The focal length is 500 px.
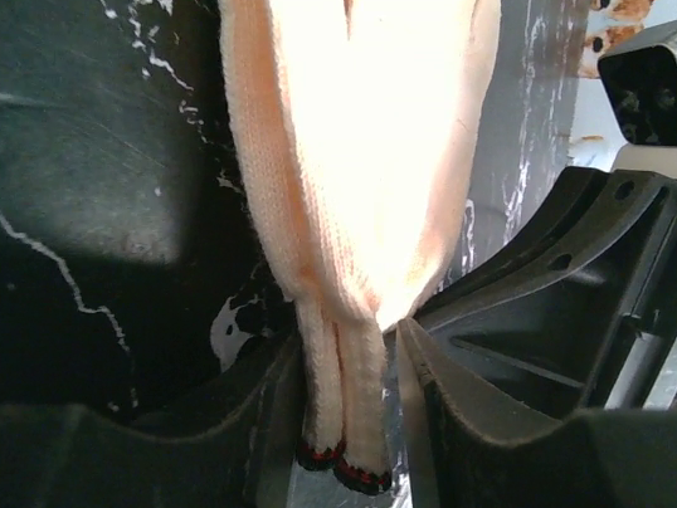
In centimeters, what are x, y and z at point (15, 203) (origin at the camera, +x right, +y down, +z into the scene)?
(-4.9, -0.8, 7.6)

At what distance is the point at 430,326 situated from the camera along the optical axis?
0.174m

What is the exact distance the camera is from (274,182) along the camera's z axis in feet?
0.344

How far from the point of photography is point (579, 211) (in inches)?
7.35

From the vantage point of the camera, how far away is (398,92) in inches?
5.49

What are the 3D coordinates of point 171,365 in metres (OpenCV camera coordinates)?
(-0.037, 0.025, 0.110)

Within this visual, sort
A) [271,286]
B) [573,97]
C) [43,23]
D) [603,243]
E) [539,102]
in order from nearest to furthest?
1. [43,23]
2. [271,286]
3. [603,243]
4. [539,102]
5. [573,97]

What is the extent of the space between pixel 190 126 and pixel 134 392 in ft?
0.184

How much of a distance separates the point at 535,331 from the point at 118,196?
15.0 centimetres

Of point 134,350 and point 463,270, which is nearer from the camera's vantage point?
point 134,350

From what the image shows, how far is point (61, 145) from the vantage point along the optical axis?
0.080 metres

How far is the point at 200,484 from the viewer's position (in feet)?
0.156

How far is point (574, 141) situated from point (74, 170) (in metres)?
0.697

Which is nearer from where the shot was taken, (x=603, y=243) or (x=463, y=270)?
(x=603, y=243)

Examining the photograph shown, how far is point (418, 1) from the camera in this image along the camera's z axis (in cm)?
14.2

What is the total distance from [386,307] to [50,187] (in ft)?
0.318

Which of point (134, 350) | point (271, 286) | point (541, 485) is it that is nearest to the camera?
point (541, 485)

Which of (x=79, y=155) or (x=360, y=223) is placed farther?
(x=360, y=223)

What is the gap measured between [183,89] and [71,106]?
0.023 metres

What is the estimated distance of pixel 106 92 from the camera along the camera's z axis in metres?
0.085

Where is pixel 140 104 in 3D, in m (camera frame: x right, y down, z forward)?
(-0.036, -0.027, 0.090)

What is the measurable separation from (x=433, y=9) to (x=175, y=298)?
11.4 cm

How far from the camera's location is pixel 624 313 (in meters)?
0.166
